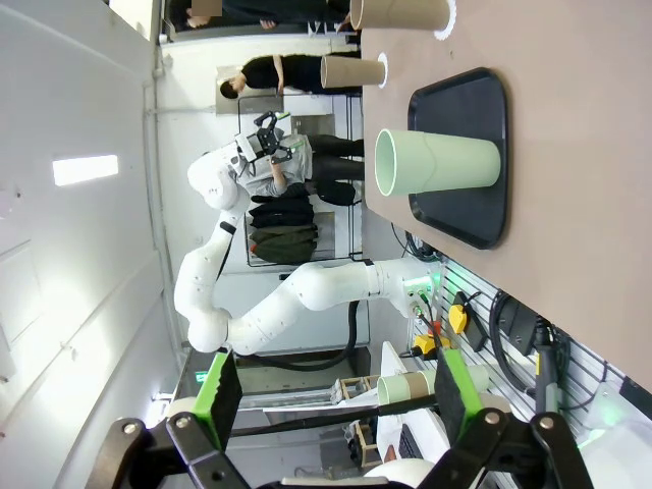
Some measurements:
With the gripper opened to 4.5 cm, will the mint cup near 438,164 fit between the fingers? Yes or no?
No
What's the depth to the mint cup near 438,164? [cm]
That's 43.5 cm.
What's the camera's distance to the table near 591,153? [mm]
Maybe 295 mm.
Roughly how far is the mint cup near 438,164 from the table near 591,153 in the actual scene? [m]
~0.190 m
